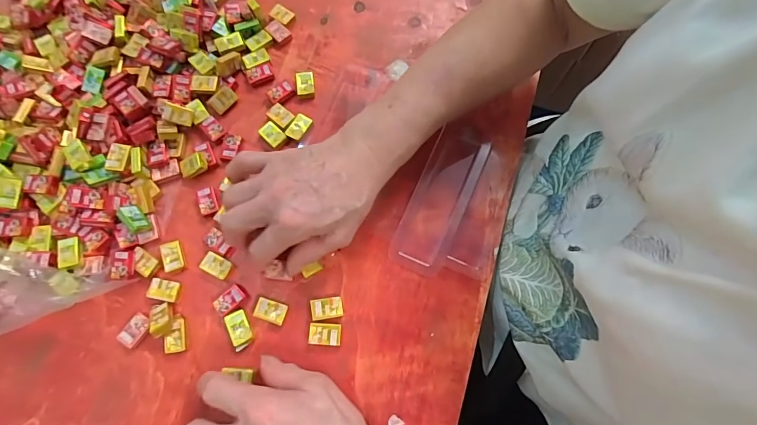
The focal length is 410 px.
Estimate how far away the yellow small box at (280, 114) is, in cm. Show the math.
Opposite edges: (270, 107), (290, 123)
Actual size ≈ 2.4 cm
Apparent size = sqrt((290 - 270)^2 + (123 - 107)^2) = 26 px
Depth = focal length * actual size / apparent size = 410 * 2.4 / 26 = 37.8 cm
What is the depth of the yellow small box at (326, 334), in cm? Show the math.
Opposite edges: (308, 334), (341, 334)
Actual size ≈ 2.7 cm
Apparent size = 341 - 308 = 33 px
Depth = focal length * actual size / apparent size = 410 * 2.7 / 33 = 33.5 cm
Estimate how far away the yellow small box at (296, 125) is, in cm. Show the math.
Opposite edges: (307, 116), (290, 138)
Actual size ≈ 2.6 cm
Apparent size = sqrt((307 - 290)^2 + (138 - 116)^2) = 28 px
Depth = focal length * actual size / apparent size = 410 * 2.6 / 28 = 38.1 cm
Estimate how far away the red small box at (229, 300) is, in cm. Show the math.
Opposite edges: (216, 311), (243, 289)
Actual size ≈ 2.9 cm
Apparent size = sqrt((243 - 216)^2 + (311 - 289)^2) = 35 px
Depth = focal length * actual size / apparent size = 410 * 2.9 / 35 = 34.0 cm
